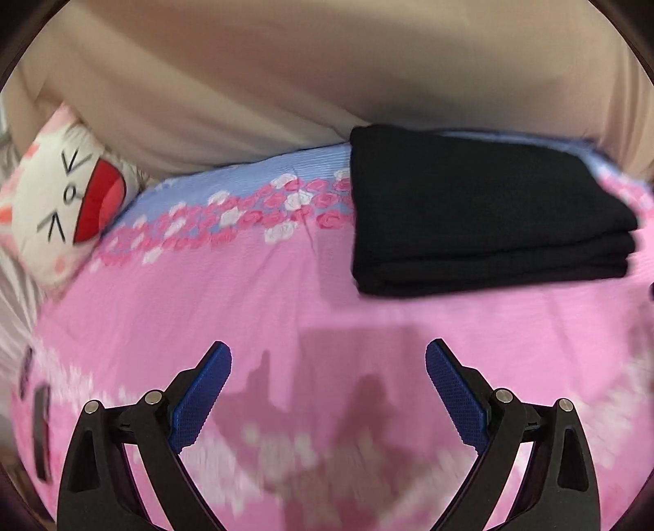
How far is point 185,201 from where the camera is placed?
0.376 meters

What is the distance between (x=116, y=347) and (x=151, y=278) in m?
0.100

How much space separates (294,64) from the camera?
0.724 ft

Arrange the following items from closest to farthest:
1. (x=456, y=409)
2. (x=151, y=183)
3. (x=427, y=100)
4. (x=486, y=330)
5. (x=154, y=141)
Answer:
(x=456, y=409), (x=486, y=330), (x=427, y=100), (x=154, y=141), (x=151, y=183)

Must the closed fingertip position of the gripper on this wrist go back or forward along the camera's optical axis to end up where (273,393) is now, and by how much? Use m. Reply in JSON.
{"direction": "forward", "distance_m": 0.022}

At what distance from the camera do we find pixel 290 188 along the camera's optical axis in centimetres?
31.5

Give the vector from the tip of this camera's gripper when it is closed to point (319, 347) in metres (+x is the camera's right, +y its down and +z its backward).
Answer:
(-0.006, 0.016, -0.038)

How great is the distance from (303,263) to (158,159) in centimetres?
42.3

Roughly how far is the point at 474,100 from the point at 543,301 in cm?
26.2

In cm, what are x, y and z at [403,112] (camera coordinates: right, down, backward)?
(10.1, -21.8, -28.0)

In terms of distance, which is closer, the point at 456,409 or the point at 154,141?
the point at 456,409

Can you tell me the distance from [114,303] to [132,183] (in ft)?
1.080

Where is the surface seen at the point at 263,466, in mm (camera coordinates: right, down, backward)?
(-41, 119, -120)

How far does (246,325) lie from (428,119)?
1.124 feet

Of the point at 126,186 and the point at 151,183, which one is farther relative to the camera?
the point at 151,183

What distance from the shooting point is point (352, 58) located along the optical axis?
205 mm

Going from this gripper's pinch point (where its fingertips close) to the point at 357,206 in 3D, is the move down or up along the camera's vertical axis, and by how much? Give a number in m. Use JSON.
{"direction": "up", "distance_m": 0.087}

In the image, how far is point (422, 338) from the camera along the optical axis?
0.518 feet

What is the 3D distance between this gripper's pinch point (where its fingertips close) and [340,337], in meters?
0.043

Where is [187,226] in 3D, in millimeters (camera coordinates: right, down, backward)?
(-201, -68, -318)

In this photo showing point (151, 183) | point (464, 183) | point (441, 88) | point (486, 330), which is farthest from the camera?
point (151, 183)

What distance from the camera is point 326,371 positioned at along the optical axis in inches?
6.19

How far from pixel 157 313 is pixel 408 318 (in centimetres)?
24.1

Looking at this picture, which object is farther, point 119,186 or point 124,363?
point 119,186

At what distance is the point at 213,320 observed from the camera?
0.659ft

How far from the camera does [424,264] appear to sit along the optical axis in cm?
15.7

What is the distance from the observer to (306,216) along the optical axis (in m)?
0.268
